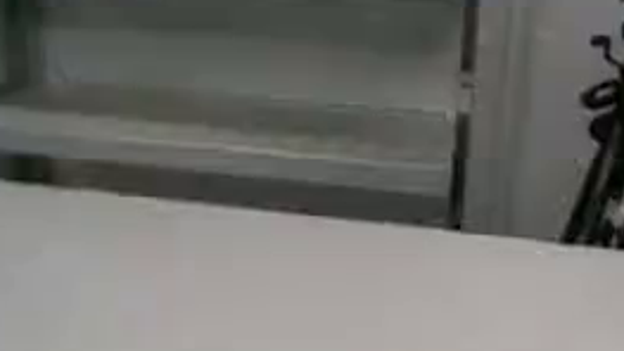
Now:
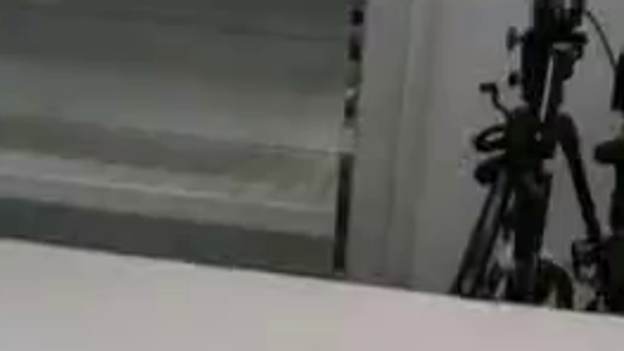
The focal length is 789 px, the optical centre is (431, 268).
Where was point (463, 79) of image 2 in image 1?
[572, 35]
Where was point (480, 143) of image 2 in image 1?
[589, 100]
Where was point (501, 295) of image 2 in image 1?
[614, 246]
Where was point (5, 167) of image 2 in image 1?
[129, 134]
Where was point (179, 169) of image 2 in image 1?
[291, 133]
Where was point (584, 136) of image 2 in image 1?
out of view
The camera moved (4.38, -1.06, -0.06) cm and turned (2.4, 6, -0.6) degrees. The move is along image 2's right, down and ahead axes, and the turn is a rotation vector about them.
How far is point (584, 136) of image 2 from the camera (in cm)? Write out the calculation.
Match in image 1: out of view, so can't triangulate
Estimated depth ≈ 153.8 cm
